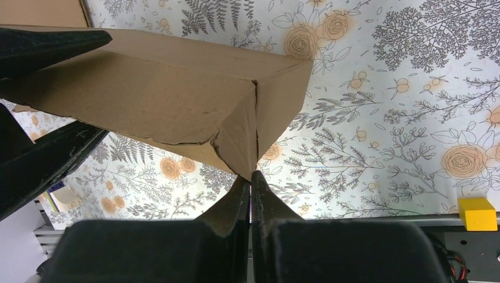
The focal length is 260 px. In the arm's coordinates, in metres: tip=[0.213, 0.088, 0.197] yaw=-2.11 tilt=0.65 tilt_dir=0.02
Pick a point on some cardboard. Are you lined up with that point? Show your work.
Cardboard: at (203, 98)
Where the gripper would land if lowered vertically: (310, 112)
Gap right in the image ≈ -0.019 m
Gap up in the image ≈ 0.046 m
Image right, in the arm's axes = (cos(yaw), sin(yaw)) = (cos(-2.11), sin(-2.11)) = (-0.513, -0.858)
Image up, in the arm's axes = (-sin(yaw), cos(yaw)) = (0.858, -0.513)
Move = gap right * image right + gap up * image up = -0.019 * (-0.513, -0.858) + 0.046 * (0.858, -0.513) = (0.049, -0.007) m
Target = tip + move = (0.213, 0.088) + (0.049, -0.007) = (0.262, 0.081) m
Length of the move = sqrt(0.049^2 + (-0.007)^2) = 0.049 m
Lined up (within 0.02 m)? 0.049 >= 0.02, so no
